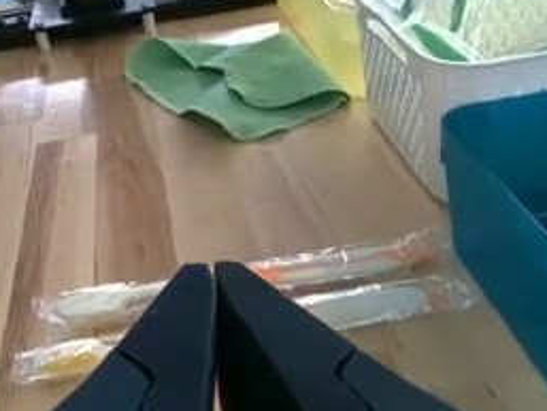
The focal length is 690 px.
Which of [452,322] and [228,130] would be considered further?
[228,130]

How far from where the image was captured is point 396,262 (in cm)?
34.8

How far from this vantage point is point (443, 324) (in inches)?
12.35

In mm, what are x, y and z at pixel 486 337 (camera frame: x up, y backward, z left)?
(-54, -307, -86)

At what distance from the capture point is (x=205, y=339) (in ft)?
0.253

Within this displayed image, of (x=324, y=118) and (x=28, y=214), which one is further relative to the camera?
(x=324, y=118)

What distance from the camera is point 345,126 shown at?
46.7 centimetres

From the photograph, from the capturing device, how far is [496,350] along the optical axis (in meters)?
0.301

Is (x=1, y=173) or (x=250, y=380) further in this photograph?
(x=1, y=173)

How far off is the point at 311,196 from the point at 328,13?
0.150 m

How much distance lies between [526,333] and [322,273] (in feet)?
0.296

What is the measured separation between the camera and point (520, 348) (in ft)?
0.988

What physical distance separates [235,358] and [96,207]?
0.335 meters

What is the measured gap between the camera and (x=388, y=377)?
0.071 meters

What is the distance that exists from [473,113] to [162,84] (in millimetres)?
275

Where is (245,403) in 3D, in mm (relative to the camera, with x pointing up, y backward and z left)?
(-23, -83, 4)

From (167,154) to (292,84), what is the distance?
11.1cm

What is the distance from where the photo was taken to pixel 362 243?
364 mm

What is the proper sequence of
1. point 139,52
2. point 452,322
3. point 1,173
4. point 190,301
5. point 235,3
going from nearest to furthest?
point 190,301 < point 452,322 < point 1,173 < point 139,52 < point 235,3

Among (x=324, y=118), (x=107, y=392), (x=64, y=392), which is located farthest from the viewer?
(x=324, y=118)

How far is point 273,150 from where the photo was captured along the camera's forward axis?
0.450 meters

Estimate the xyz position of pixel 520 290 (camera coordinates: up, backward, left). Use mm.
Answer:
(-33, -291, -94)
